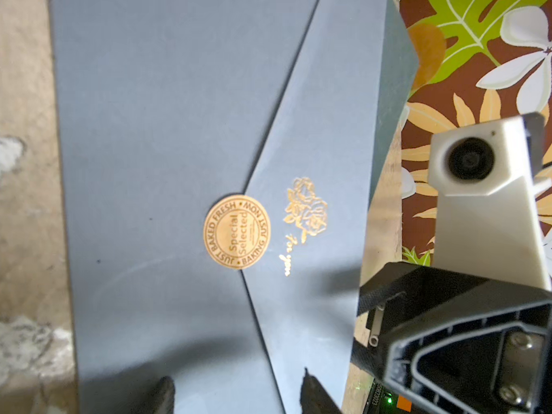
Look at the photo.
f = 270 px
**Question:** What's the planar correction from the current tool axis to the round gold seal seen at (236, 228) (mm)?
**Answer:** Left by 2 millimeters and up by 45 millimeters.

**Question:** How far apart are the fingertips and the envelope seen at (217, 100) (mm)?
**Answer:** ~95 millimeters.

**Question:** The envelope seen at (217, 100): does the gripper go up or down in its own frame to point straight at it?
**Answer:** Up.

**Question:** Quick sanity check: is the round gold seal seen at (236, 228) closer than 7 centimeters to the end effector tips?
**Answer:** Yes.

